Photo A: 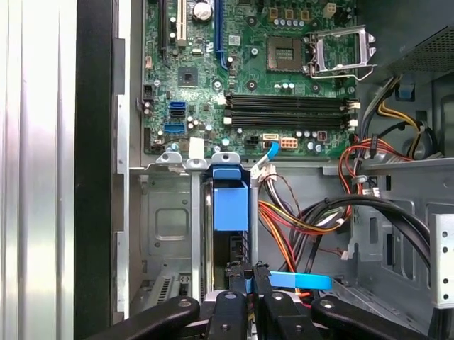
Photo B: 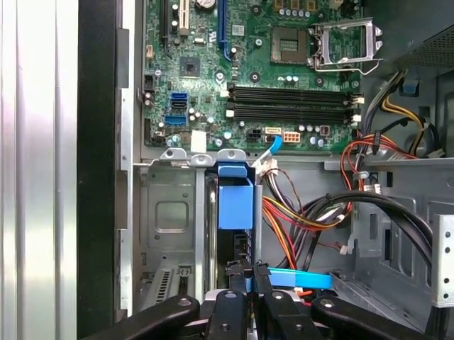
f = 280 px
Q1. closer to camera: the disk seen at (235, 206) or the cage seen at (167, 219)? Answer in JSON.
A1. {"result": "disk"}

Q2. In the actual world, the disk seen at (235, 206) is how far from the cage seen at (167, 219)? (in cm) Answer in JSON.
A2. {"result_cm": 17.0}

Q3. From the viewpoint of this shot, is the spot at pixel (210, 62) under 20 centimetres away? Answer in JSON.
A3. {"result": false}

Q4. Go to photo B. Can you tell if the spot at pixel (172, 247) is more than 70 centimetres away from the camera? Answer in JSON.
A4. {"result": false}

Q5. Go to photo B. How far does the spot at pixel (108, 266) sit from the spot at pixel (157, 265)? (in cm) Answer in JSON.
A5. {"result_cm": 17.9}

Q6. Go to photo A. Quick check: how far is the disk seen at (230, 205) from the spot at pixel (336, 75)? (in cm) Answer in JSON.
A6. {"result_cm": 24.1}

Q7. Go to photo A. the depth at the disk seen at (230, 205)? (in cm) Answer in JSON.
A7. {"result_cm": 17.3}

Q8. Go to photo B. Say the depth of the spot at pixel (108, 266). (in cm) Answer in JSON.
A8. {"result_cm": 14.7}

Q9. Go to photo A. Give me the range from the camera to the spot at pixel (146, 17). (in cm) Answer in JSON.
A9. {"result_cm": 31.3}

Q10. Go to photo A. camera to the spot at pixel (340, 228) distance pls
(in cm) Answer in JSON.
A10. {"result_cm": 33.4}

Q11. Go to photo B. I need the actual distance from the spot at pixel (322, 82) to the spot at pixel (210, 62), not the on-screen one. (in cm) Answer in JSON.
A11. {"result_cm": 13.1}

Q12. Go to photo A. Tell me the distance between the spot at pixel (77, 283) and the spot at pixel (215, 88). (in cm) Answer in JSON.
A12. {"result_cm": 23.9}

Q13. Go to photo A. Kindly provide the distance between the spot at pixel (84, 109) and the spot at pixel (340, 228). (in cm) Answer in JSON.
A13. {"result_cm": 29.8}

